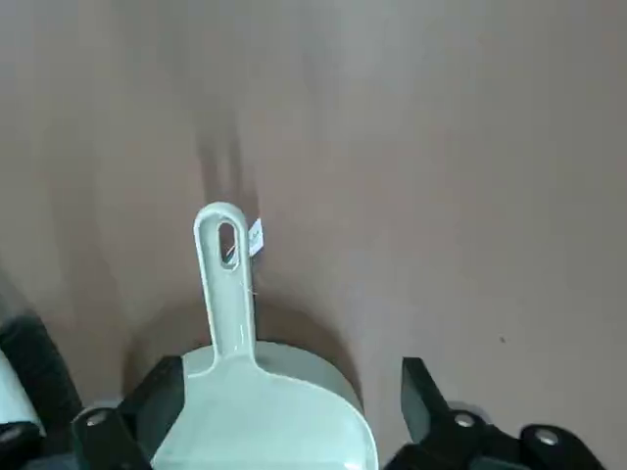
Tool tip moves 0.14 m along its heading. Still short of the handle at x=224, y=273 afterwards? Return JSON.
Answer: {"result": false}
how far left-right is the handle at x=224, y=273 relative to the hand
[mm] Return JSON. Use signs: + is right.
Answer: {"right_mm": -53}
